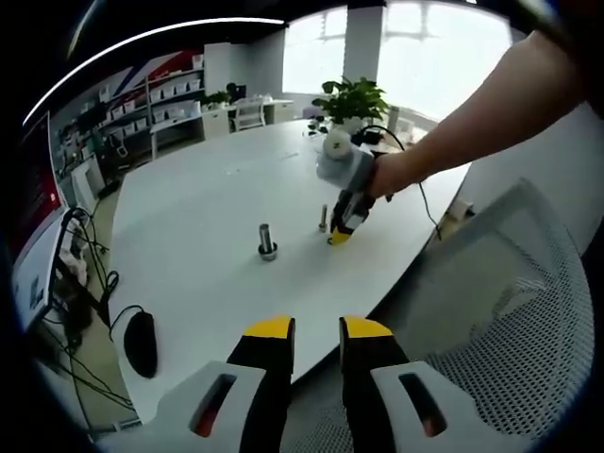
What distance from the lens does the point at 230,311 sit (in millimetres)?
270

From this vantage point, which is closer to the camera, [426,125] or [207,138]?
[426,125]

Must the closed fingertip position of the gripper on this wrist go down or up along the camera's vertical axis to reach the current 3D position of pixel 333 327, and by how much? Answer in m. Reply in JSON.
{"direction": "down", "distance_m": 0.091}

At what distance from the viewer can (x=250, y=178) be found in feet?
1.95

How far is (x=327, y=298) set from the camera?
11.83 inches

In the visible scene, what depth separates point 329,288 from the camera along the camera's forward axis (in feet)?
1.04

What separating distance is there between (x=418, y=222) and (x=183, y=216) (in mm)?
607

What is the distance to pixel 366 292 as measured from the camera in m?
0.31

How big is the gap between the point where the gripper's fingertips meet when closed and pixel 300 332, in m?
0.16

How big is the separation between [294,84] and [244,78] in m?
1.96

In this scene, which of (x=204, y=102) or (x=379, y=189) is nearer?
(x=379, y=189)

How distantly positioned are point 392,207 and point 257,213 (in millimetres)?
347

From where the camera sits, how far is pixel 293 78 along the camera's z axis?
11.464 ft

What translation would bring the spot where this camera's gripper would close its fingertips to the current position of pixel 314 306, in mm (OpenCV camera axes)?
(4, 67, 165)

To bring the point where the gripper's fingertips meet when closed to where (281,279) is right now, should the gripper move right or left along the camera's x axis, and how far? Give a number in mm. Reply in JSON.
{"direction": "left", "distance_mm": 51}

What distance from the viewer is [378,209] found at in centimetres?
49.5

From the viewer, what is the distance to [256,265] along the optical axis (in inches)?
13.52

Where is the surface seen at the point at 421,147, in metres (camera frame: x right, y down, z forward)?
(0.153, -0.115, 0.238)

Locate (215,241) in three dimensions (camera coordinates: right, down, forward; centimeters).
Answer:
(-20.5, 2.5, 38.3)

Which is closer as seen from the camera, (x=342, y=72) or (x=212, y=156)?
(x=212, y=156)

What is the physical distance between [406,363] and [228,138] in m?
1.24

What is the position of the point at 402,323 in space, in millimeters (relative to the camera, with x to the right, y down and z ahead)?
(139, 148, 268)

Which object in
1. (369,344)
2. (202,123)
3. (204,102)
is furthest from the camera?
(204,102)

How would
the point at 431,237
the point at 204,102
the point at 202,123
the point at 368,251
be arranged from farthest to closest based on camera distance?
1. the point at 204,102
2. the point at 202,123
3. the point at 431,237
4. the point at 368,251

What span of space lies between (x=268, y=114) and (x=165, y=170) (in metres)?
3.03

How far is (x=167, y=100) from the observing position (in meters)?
3.35

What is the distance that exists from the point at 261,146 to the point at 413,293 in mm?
849
